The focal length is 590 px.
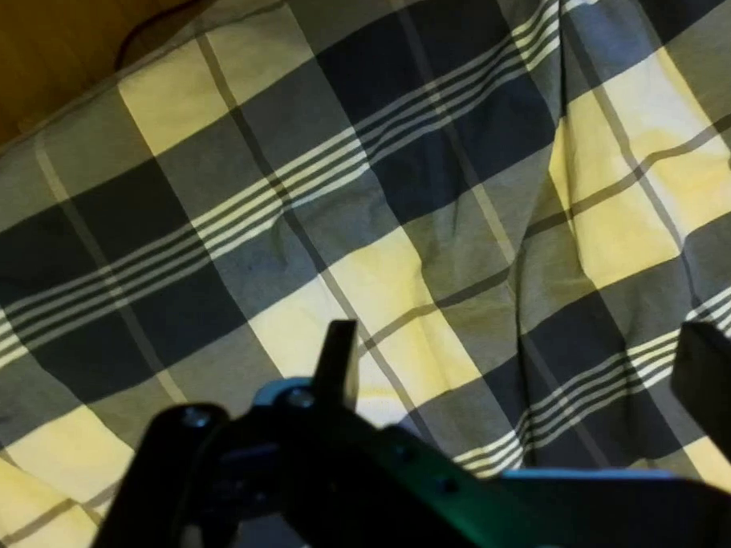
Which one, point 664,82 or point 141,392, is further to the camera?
point 141,392

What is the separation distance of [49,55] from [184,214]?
3.205 feet

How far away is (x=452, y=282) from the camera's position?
19.61 inches

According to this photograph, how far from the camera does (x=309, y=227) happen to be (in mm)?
493

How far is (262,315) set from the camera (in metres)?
0.490

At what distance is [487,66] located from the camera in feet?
1.532

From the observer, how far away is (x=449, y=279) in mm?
497

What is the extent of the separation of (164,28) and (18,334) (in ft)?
2.956

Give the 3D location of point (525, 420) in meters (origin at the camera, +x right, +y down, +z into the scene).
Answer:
(0.149, 0.137, 0.540)

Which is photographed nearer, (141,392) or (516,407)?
(141,392)

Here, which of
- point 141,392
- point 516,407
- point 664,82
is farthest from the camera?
point 516,407

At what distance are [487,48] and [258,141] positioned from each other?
0.197 metres

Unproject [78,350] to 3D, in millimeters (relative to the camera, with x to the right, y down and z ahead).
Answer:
(-230, 61, 487)

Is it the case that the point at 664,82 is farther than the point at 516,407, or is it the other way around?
the point at 516,407

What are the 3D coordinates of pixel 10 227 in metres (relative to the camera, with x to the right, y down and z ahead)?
(-0.281, -0.037, 0.488)

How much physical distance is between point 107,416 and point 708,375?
47.3 centimetres

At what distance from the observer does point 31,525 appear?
521 mm

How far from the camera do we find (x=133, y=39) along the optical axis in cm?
121.3

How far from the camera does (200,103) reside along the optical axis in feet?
1.604

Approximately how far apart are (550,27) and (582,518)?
0.441 metres

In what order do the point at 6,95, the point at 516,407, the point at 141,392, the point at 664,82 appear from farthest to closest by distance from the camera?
the point at 6,95, the point at 516,407, the point at 141,392, the point at 664,82

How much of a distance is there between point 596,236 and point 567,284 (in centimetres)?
4.9

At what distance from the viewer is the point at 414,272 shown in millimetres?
508
